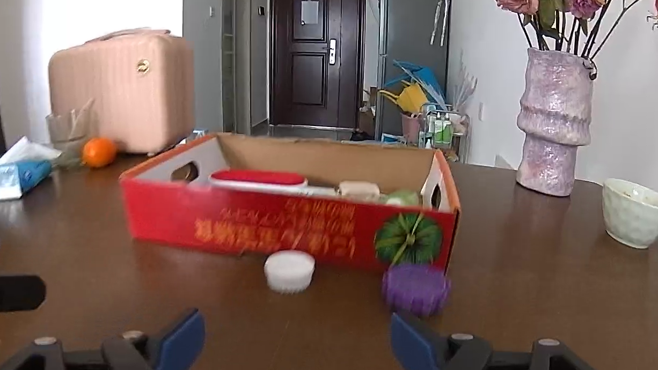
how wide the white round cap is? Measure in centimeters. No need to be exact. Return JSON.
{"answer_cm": 4}

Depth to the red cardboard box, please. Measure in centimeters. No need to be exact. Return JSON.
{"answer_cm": 35}

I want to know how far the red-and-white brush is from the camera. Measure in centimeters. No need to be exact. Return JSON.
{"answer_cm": 51}

